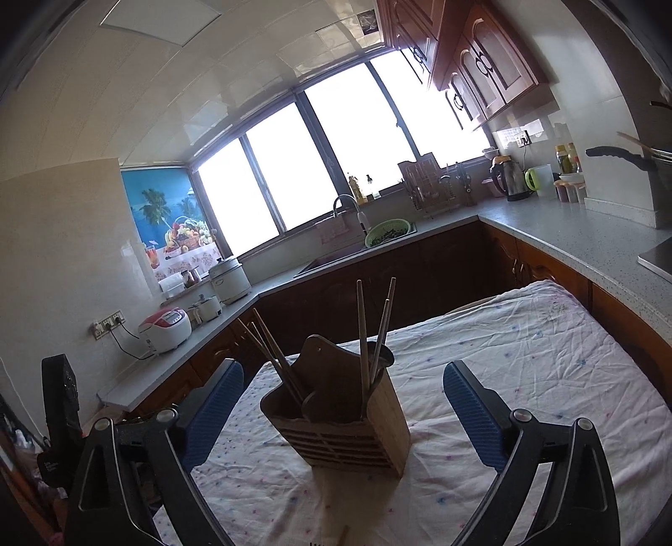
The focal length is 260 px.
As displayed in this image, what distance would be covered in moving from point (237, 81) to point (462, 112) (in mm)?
1596

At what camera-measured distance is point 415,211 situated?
1720 millimetres

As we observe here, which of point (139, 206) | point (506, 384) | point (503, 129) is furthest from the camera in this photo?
point (139, 206)

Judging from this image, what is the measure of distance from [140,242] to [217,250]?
3.198ft

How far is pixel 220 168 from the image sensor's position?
219.8 centimetres

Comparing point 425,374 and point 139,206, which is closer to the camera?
point 425,374

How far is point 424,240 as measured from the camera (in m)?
1.295

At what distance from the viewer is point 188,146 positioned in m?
1.907

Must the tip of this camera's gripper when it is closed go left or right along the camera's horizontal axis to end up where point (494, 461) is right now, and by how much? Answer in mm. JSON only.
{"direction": "right", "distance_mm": 49}

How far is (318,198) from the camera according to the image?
6.951 feet

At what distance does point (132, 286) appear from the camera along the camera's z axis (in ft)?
4.249

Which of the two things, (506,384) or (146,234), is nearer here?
(506,384)

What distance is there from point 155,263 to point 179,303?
403 mm

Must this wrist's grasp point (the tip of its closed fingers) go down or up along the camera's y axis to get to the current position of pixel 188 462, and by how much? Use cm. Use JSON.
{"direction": "down", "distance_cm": 2.1}

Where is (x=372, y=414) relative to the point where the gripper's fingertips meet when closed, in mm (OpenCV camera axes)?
(28, 82, 94)

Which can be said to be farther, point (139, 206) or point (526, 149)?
point (139, 206)

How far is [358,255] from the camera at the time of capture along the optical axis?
1.417 metres

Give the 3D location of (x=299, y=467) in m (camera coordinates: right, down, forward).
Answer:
(-0.063, 0.267, 0.316)

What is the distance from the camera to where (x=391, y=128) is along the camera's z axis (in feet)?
5.766

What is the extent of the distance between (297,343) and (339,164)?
1.444 metres

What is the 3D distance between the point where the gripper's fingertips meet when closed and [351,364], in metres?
0.157

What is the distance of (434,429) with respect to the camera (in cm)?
29.6

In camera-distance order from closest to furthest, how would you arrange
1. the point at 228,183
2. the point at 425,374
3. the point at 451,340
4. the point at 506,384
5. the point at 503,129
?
the point at 506,384, the point at 425,374, the point at 451,340, the point at 503,129, the point at 228,183

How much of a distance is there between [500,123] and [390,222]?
1114 millimetres

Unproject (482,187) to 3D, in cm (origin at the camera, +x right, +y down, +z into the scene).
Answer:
(94.4, -68.1, 145.9)

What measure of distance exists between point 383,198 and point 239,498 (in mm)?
1843

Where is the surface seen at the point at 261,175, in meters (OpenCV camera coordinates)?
(-0.740, -1.039, 2.148)
